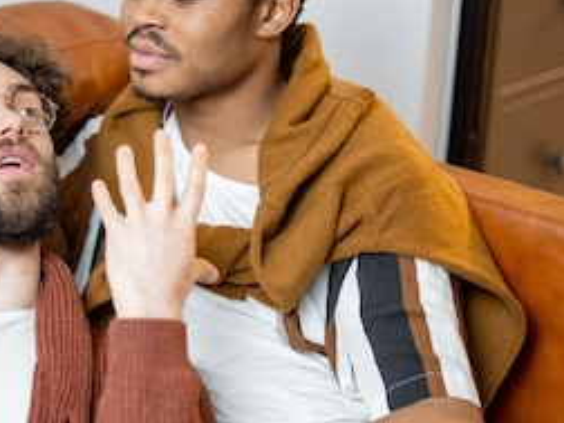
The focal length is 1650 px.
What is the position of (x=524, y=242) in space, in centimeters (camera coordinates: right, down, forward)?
(30, 4, 206)

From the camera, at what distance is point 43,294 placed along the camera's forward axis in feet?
6.23

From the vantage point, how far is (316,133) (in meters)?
2.02

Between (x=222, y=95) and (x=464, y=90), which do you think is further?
(x=464, y=90)

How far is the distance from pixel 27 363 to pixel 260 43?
0.53m

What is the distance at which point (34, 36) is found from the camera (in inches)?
84.8

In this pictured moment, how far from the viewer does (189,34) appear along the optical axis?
2.03 meters

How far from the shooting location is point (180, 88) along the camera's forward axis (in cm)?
205

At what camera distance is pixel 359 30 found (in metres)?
2.89

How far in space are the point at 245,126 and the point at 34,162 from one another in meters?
0.31

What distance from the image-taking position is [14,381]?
5.96ft

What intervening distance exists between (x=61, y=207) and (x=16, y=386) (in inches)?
15.3

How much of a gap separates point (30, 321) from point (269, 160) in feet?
1.16

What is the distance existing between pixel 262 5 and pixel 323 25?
0.86m

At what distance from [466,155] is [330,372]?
973 millimetres

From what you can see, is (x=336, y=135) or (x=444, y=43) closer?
(x=336, y=135)

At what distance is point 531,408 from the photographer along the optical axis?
2091 millimetres

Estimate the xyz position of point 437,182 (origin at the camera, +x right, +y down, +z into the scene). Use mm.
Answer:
(186, -35, 2016)

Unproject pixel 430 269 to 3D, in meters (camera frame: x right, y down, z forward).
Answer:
(0.17, 0.07, 1.93)

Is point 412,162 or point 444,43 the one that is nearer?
point 412,162

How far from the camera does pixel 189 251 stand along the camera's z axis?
1.71 m
